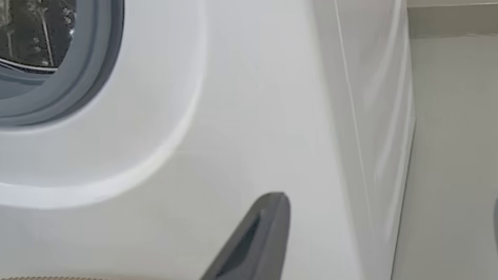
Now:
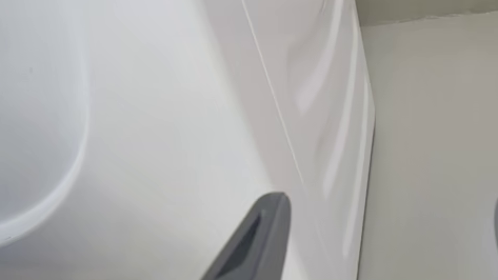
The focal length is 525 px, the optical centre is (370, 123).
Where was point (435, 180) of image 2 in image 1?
[468, 186]
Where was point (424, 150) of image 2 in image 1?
[459, 158]
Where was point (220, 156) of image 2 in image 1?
[304, 137]
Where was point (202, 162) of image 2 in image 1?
[287, 141]
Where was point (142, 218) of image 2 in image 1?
[225, 187]
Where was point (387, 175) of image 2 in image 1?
[424, 178]
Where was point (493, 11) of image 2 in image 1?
out of view
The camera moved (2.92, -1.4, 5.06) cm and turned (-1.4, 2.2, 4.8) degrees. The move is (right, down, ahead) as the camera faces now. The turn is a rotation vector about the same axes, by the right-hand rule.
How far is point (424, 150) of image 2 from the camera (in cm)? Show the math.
Same point in image 1: (459, 158)
Lens distortion: small
Corrected for the turn = (459, 158) rotated by (1.4, -2.2, -4.8) degrees = (440, 138)
Parallax in x = 440 - 424 = 16 px
Pixels from centre = 440 - 370 = 70 px
Depth = (focal length · move right - pixels from centre · move ahead) / parallax = (525 · 2.92 - 70 · 5.06) / 16 = (1533 - 354.2) / 16 = 1178.8 / 16 = 73.7 cm
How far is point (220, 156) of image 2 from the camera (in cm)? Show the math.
Same point in image 1: (304, 137)
Lens distortion: small
Corrected for the turn = (304, 137) rotated by (1.4, -2.2, -4.8) degrees = (284, 131)
Parallax in x = 284 - 220 = 64 px
Pixels from centre = 284 - 370 = -86 px
Depth = (focal length · move right - pixels from centre · move ahead) / parallax = (525 · 2.92 - (-86) · 5.06) / 64 = (1533 - (-435.16)) / 64 = 1968.16 / 64 = 30.8 cm
